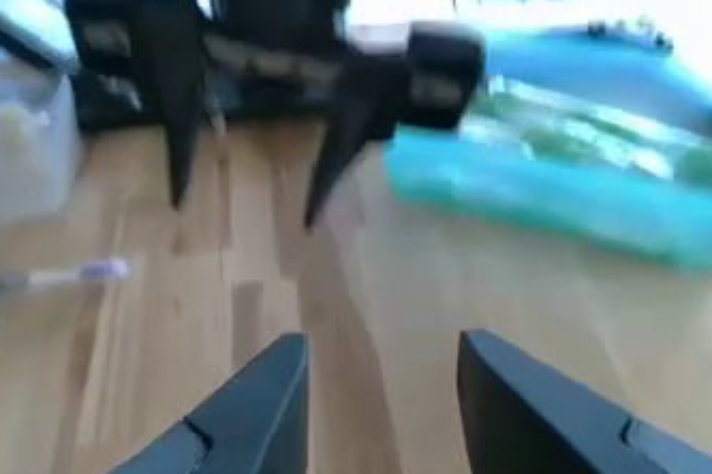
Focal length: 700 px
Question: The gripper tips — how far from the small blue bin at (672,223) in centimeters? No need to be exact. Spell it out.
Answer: Thirty-nine centimetres

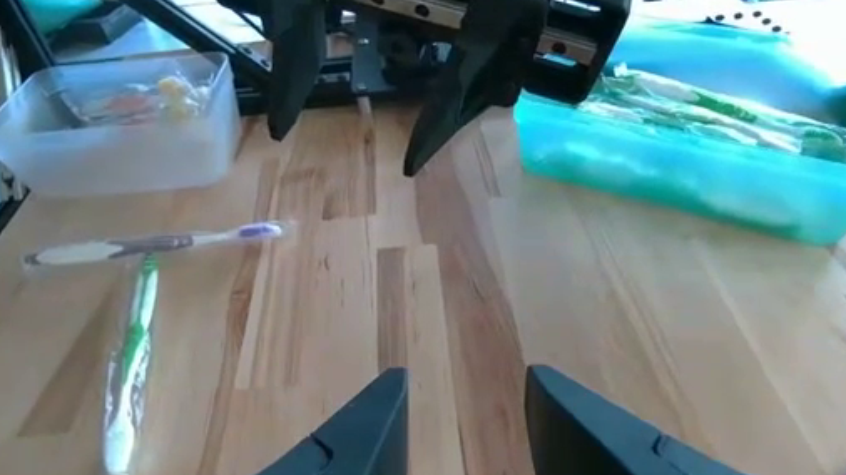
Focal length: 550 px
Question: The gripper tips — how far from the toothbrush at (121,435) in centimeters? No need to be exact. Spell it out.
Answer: Twenty-six centimetres

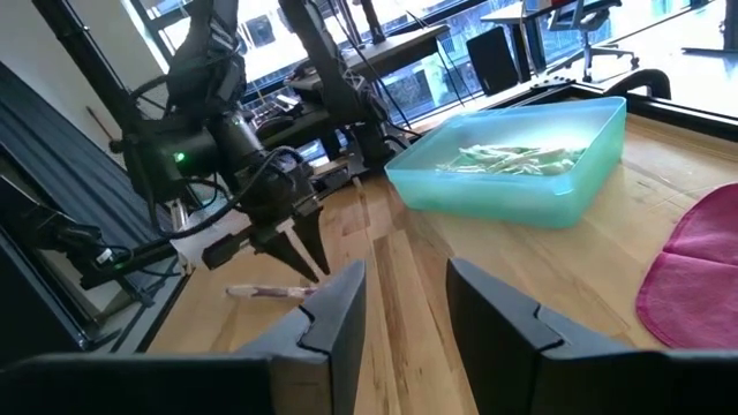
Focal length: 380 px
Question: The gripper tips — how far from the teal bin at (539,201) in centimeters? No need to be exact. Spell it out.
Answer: Thirty-one centimetres

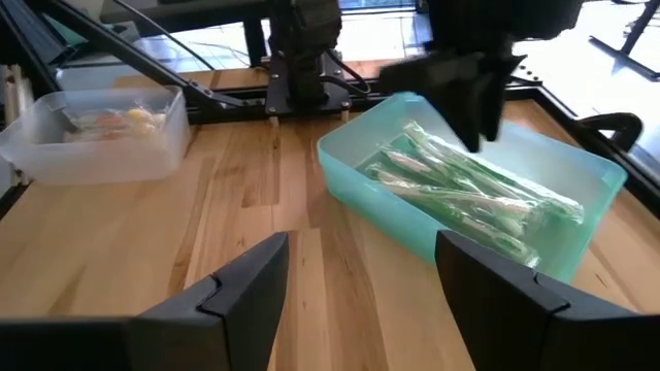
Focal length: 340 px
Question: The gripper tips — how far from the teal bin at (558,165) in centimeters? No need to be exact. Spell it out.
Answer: Thirty-four centimetres

